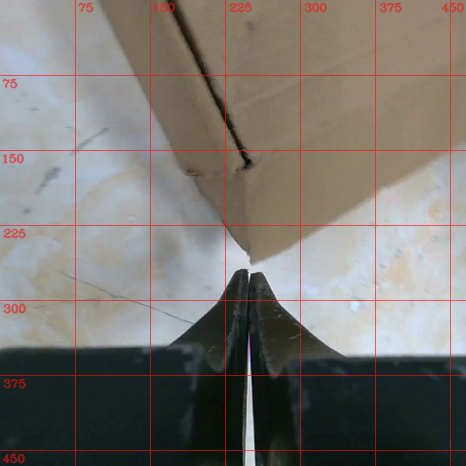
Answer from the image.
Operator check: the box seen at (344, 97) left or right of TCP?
right
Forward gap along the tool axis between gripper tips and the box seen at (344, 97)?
~0.031 m
